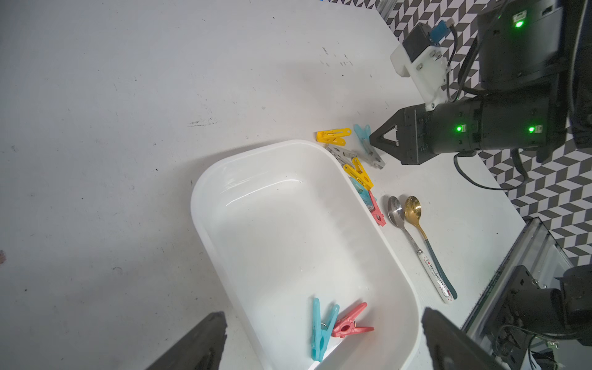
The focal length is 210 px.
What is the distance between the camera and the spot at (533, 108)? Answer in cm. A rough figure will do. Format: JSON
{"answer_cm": 19}

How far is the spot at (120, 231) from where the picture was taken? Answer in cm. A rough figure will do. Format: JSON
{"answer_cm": 20}

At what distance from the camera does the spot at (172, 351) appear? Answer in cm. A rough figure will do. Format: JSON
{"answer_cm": 7}

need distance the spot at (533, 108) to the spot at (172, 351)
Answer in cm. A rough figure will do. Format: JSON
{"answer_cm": 31}

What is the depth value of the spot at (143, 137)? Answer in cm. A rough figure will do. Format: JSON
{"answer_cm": 25}

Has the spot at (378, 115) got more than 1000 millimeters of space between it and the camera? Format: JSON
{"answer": false}

